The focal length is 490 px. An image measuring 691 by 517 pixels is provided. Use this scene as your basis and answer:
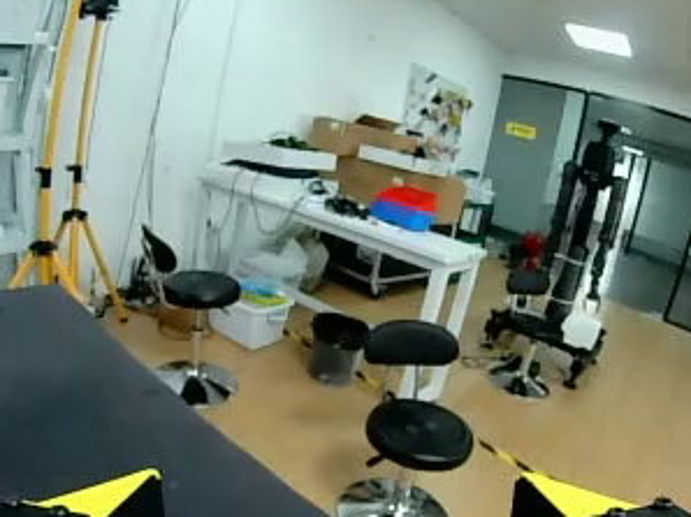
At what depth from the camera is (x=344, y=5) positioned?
10.814 ft

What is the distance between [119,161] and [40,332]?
2.029 meters

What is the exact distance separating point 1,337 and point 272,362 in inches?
70.99

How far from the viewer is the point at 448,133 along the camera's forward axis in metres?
4.958

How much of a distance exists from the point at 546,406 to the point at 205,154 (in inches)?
96.61

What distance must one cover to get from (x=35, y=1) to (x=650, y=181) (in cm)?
569.8

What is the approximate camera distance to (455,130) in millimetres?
5069

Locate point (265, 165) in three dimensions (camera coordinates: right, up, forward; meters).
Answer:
(-0.405, 0.478, 2.451)

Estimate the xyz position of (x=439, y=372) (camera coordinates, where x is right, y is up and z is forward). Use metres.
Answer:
(0.460, -0.548, 2.309)

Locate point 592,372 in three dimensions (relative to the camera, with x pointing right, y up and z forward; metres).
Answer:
(1.699, -0.741, 2.985)

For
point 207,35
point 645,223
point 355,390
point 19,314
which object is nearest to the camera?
point 19,314

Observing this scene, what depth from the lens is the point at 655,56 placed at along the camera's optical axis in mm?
3738

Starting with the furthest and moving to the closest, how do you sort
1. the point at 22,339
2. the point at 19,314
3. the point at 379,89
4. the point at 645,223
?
1. the point at 645,223
2. the point at 379,89
3. the point at 19,314
4. the point at 22,339

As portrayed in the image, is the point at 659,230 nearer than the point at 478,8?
No

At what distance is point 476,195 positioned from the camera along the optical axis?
13.813ft

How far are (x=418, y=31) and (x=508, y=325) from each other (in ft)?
9.273

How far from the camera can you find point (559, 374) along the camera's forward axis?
9.423 ft

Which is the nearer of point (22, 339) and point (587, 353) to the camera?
point (22, 339)

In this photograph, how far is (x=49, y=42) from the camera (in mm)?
1499

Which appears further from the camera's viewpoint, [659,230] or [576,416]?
[659,230]

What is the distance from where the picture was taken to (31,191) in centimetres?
176.4

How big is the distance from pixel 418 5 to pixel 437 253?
311.7 cm

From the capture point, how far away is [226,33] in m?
2.662
